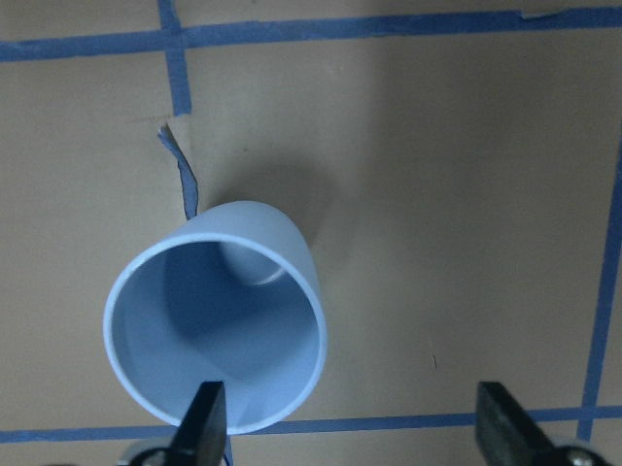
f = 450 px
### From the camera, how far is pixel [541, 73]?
About 0.233 m.

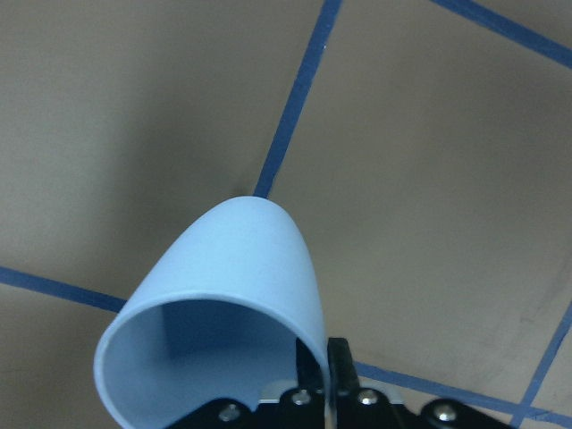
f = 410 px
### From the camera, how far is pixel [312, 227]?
About 0.262 m.

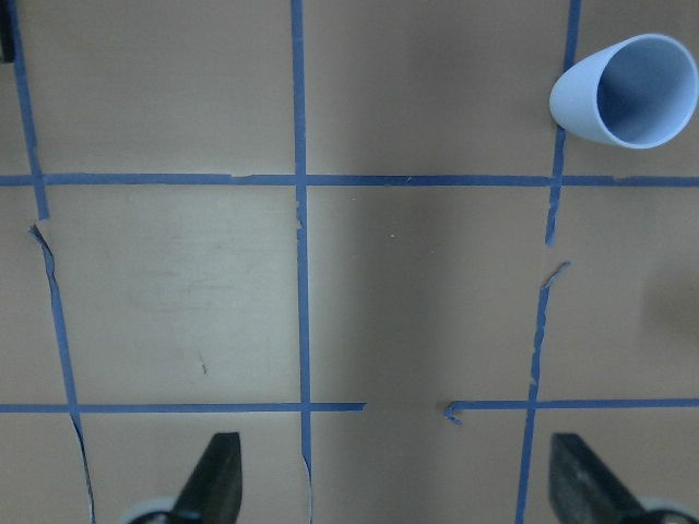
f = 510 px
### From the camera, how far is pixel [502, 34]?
About 0.443 m.

